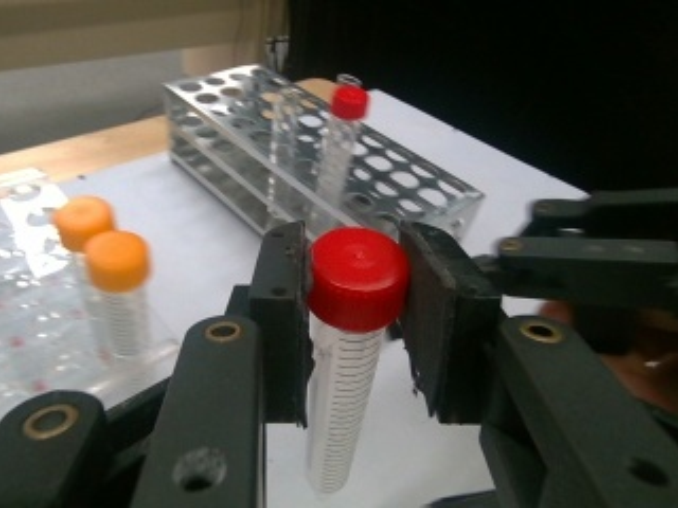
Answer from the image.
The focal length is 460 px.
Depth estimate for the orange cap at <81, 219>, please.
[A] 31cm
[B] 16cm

[B] 16cm

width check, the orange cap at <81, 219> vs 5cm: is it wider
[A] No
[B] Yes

[A] No

